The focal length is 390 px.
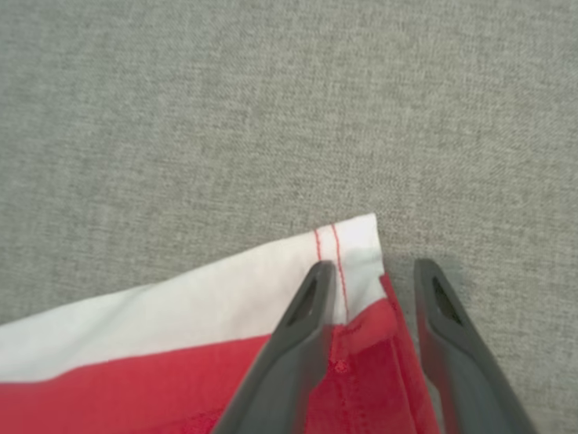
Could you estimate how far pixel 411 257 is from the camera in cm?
10.6

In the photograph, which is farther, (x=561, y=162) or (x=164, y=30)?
(x=164, y=30)

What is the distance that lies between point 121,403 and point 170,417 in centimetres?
1.5

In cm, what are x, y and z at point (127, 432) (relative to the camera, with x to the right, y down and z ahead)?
(-4.5, 6.0, 11.2)

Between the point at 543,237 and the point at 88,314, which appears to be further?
the point at 88,314

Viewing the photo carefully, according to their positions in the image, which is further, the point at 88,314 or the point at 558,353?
the point at 88,314

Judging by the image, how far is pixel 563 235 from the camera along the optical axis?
0.326ft

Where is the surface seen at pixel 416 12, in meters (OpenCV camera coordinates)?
(0.041, -0.066, 0.123)

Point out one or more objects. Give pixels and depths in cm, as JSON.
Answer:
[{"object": "garment", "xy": [93, 398], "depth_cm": 11.6}]

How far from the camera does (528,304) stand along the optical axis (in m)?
0.098

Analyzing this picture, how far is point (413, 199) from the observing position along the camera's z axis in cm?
11.0

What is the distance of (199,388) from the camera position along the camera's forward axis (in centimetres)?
10.9

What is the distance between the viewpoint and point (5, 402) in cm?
12.1

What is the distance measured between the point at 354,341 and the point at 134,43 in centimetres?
11.8

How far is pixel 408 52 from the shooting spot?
120mm

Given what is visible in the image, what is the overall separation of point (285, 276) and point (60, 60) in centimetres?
10.5

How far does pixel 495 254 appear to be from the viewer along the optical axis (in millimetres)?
102

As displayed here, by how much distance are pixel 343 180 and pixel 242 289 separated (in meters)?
0.043
